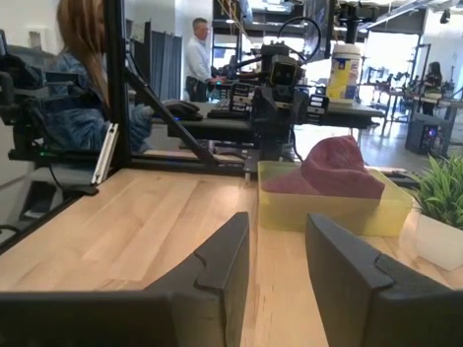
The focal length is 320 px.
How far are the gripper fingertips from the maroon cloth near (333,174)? ~16.2 inches.
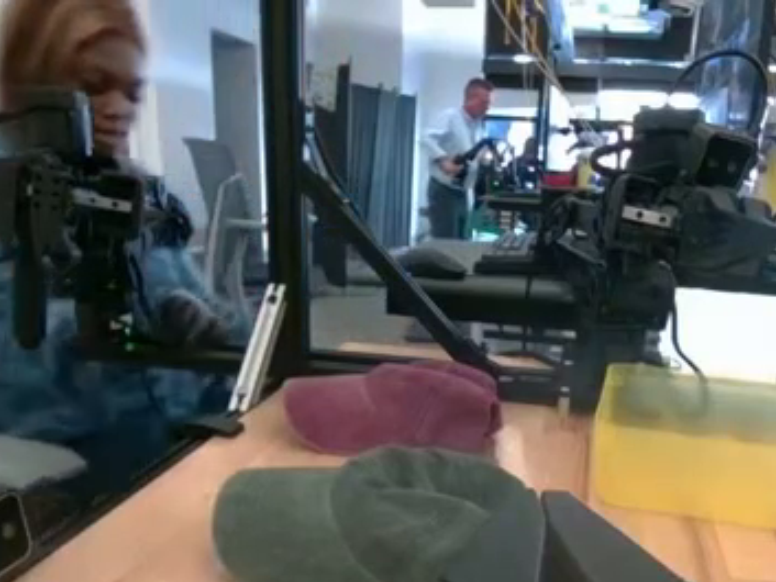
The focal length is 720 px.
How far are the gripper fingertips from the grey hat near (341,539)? ~12.9 inches.
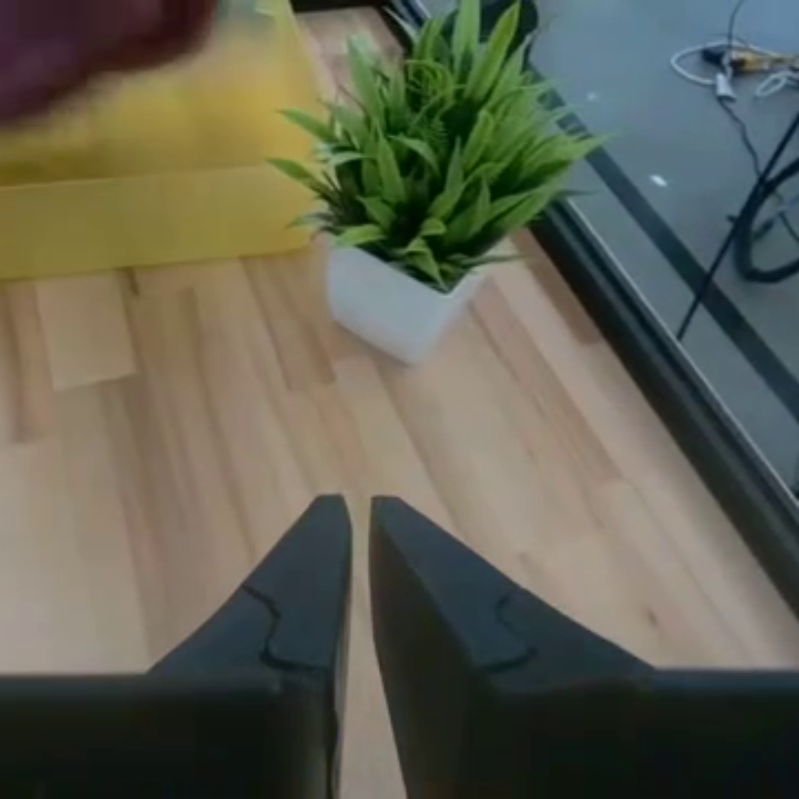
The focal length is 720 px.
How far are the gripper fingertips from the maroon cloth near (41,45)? ~11.9 inches.
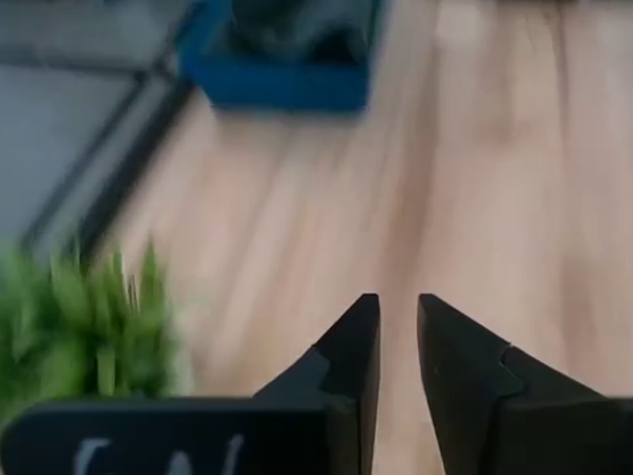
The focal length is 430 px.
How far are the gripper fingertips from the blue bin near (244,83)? ~14.2 inches.
